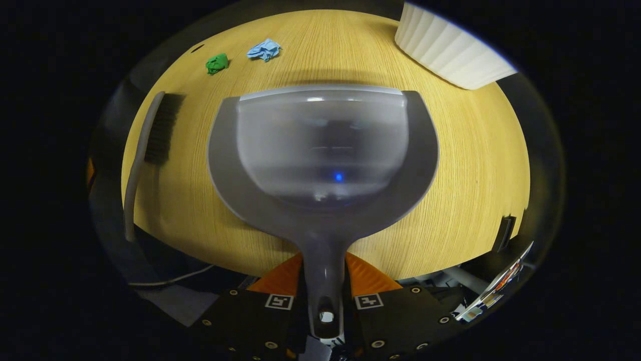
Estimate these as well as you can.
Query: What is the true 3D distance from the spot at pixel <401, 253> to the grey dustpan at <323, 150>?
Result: Roughly 5.5 inches in a straight line.
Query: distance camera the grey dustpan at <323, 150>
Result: It's about 5.5 inches away.
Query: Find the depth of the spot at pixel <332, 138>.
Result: I'd estimate 5.4 inches.
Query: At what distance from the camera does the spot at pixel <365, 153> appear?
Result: Somewhere near 5.4 inches.
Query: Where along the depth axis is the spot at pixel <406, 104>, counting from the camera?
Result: Depth: 4.8 inches.
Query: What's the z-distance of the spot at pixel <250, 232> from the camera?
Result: 5.9 inches.
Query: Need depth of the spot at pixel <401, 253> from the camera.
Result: Around 5.6 inches.
